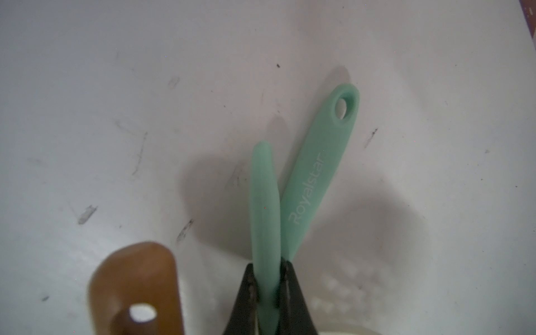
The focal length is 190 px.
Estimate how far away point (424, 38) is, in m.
0.115
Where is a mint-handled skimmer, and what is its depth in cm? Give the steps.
Pixel: (330, 130)
Opposite edges: (296, 162), (332, 177)
Size in pixels = sqrt((332 - 296)**2 + (177 - 162)**2) = 39 px
Actual size ~ 2.1 cm
Depth = focal length * actual size / size in pixels = 190 * 2.1 / 39 = 10.2 cm
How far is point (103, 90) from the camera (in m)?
0.075
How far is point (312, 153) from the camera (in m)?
0.098
